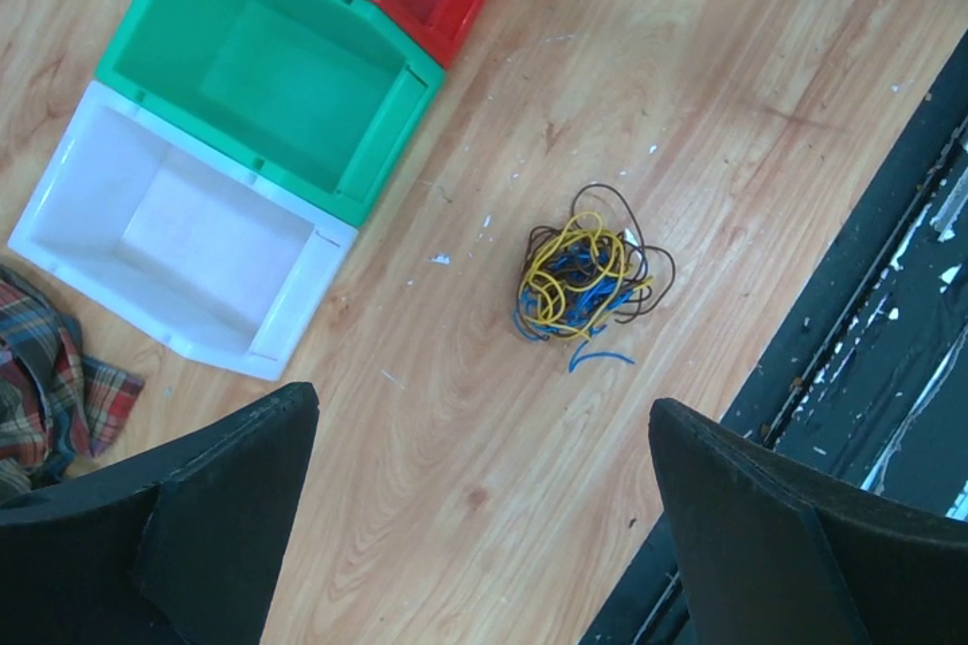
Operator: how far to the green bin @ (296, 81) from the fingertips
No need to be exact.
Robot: around 37 centimeters
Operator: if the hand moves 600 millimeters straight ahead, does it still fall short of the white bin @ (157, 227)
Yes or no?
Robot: no
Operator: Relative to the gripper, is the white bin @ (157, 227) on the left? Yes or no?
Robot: yes
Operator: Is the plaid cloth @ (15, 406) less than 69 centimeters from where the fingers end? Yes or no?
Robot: yes
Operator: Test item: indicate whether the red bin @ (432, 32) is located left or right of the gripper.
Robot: left
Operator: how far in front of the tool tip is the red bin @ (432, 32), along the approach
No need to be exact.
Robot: around 30 centimeters
